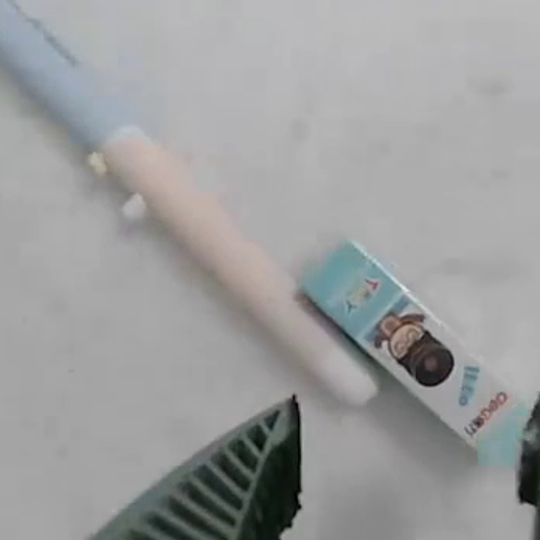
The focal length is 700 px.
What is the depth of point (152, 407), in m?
0.168
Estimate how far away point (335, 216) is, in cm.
16.7
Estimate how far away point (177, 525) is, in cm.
9.4
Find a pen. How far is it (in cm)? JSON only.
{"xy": [28, 51], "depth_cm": 16.6}
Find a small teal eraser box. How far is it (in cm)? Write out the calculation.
Position in the image: (349, 284)
Opposite edges: (399, 380), (448, 328)
Apparent size = √((448 - 399)² + (380 - 328)²) = 71 px
Actual size ≈ 1.6 cm
Depth = focal length · actual size / apparent size = 700 · 1.6 / 71 = 15.8 cm
